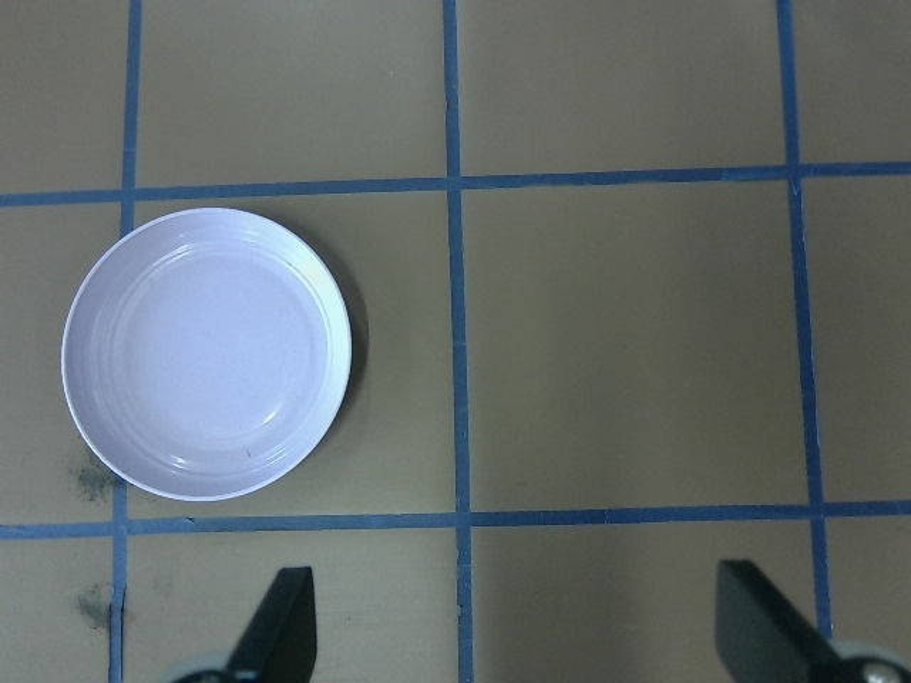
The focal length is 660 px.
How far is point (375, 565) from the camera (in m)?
0.448
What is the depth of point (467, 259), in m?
0.468
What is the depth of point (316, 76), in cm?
48.5
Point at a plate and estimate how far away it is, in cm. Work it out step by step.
Location: (207, 352)
Edge pixels: (206, 208), (206, 500)
Span in pixels = 500 - 208 = 292 px
Physical span: about 19.8 cm
Distance = focal length * physical span / span in pixels = 660 * 19.8 / 292 = 44.8 cm
